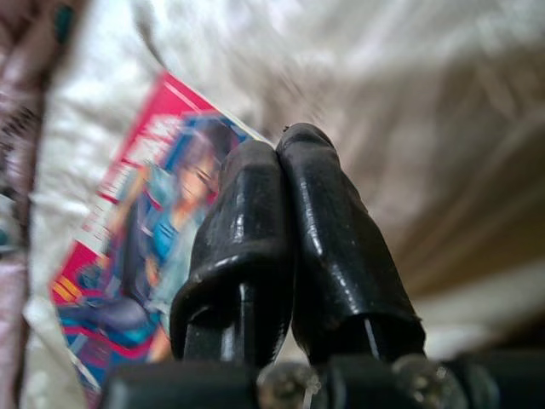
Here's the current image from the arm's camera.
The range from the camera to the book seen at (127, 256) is 22.5cm.
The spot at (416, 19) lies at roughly 16.2cm from the camera.
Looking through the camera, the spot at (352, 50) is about 18.0cm away.
